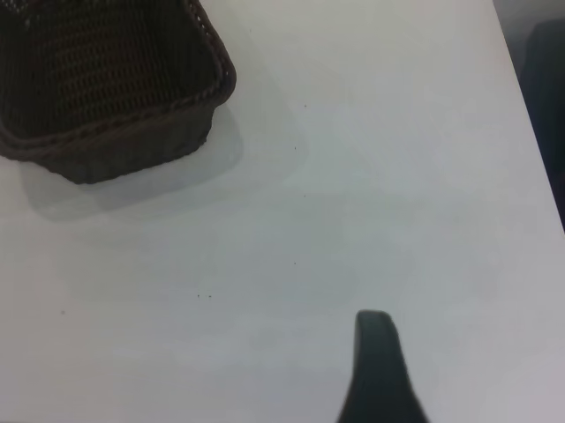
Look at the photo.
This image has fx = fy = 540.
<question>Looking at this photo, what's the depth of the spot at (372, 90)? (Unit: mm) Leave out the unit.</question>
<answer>582</answer>
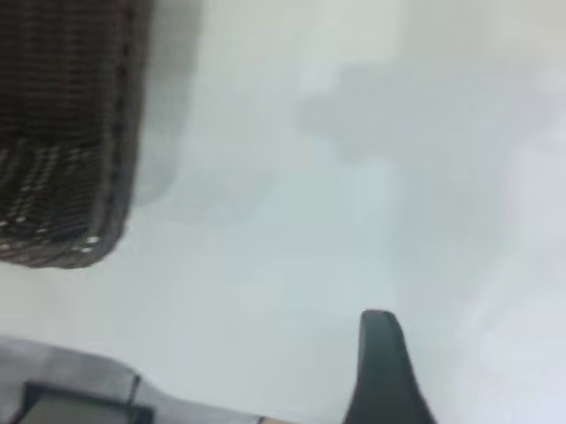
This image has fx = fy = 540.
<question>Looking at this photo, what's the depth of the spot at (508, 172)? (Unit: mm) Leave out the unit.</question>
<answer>349</answer>
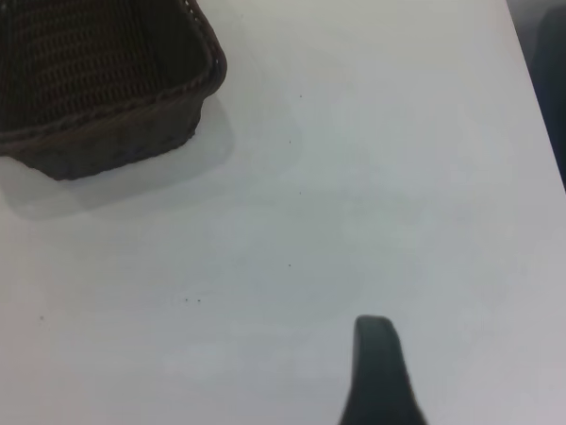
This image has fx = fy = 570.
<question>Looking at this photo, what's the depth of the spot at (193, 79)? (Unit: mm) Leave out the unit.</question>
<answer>414</answer>
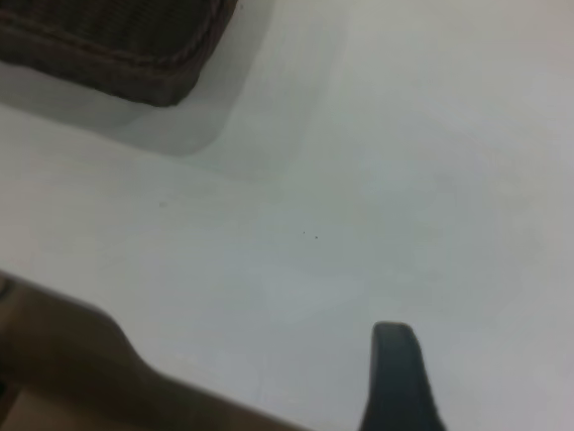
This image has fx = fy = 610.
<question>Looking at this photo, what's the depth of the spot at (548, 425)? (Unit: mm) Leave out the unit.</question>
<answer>403</answer>
